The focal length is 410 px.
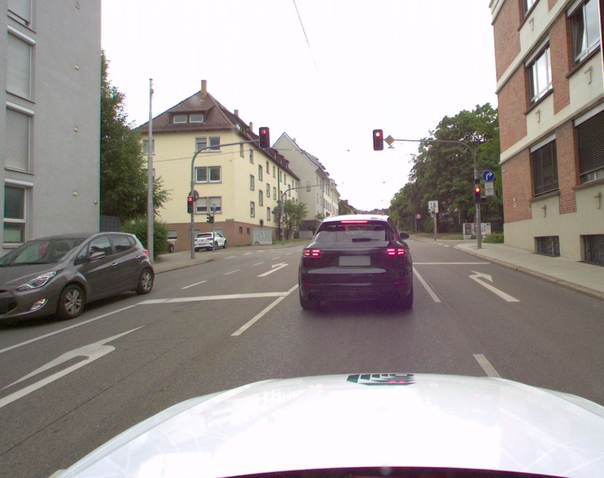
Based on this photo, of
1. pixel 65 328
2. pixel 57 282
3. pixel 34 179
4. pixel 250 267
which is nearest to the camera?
pixel 65 328

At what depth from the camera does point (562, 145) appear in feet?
41.4

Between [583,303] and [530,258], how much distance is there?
7.17m

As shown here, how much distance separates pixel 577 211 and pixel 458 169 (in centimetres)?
3089

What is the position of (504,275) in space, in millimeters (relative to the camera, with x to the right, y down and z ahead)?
(5558, 1009, 10454)

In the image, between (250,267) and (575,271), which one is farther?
(250,267)

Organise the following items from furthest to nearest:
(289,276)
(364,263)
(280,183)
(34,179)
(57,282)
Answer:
(280,183) → (34,179) → (289,276) → (57,282) → (364,263)

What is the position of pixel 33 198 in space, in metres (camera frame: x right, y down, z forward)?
(-9.90, -1.59, 17.55)

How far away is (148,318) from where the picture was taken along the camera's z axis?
25.3 ft

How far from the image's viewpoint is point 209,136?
40999 millimetres

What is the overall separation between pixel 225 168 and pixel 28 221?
24.1 m

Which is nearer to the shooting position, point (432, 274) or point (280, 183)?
point (432, 274)

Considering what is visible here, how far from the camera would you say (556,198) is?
13.2 metres

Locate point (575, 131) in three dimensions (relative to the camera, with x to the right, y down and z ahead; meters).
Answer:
(8.87, -3.42, 11.75)

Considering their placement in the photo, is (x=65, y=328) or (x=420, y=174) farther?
(x=420, y=174)

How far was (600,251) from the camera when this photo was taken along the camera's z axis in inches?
423

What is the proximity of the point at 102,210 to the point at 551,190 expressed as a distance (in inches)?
823

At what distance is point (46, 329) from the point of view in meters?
7.77

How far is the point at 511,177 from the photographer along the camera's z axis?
1796cm

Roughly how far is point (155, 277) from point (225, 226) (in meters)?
29.3

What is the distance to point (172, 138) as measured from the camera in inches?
1638

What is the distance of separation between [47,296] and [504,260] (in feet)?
41.7

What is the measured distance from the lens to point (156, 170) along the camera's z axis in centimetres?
4178
